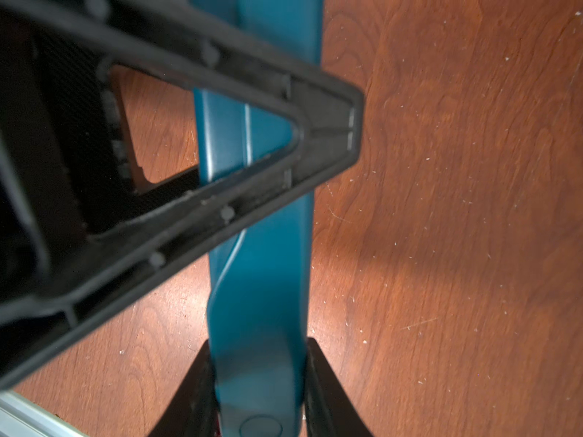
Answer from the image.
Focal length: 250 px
For pixel column 299, row 223 versus pixel column 552, row 291, closer to the camera is pixel column 299, row 223.
Pixel column 165, row 349 lies at roughly 0.21 meters from the camera.
The distance between the lens and pixel column 480, row 212 is 0.20 meters.
The distance between the lens and pixel column 528, row 204 is 0.19 meters.
The straight-line distance between pixel column 299, row 223 and pixel column 472, row 164 is 0.19 meters.
The camera sees pixel column 390, row 289 at a depth of 0.20 meters.
The camera is separated from pixel column 472, row 164 by 0.20 meters.
